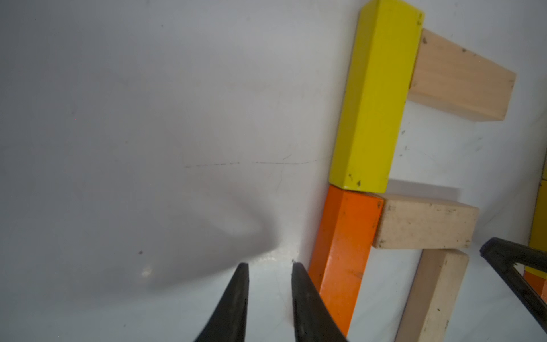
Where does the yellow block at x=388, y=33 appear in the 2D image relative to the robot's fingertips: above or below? above
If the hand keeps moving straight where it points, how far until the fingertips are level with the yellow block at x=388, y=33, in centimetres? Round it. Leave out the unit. 4
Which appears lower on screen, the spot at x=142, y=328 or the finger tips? the spot at x=142, y=328
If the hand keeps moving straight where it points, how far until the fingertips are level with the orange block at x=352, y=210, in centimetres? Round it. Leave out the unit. 2
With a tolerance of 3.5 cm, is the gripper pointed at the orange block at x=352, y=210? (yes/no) no
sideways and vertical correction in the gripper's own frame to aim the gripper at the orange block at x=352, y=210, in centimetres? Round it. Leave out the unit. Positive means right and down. (4, -2)
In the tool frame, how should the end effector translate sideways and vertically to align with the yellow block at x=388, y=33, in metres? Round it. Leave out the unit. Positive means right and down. (0.06, -0.10)
